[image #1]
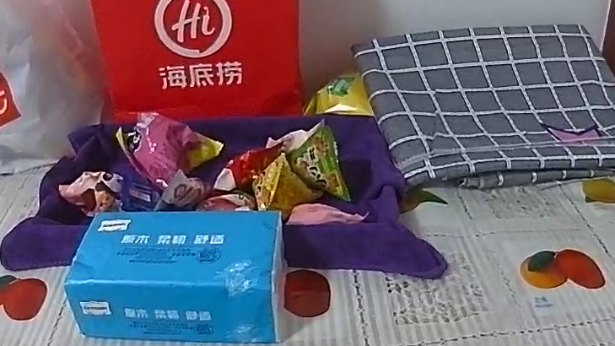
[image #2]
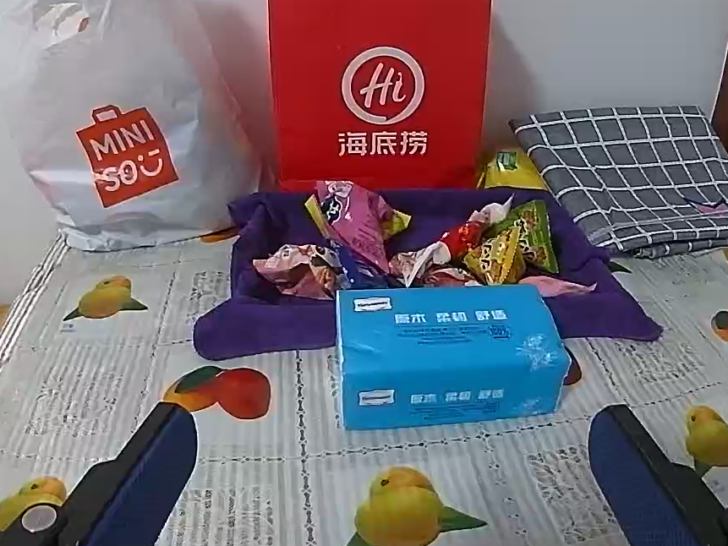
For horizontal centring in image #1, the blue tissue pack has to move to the right.
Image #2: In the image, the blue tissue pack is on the right.
